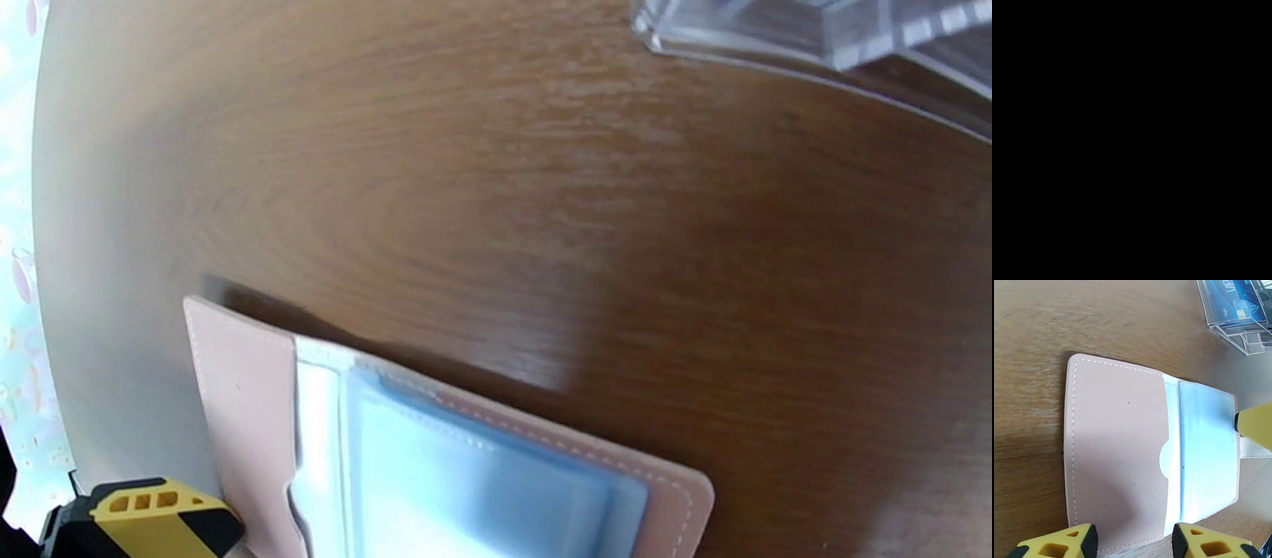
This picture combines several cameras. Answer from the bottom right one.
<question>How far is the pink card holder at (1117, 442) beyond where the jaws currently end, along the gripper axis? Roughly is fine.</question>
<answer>I'd say 3 cm.</answer>
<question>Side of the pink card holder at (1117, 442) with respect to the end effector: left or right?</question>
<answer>For the pink card holder at (1117, 442), it's left.</answer>
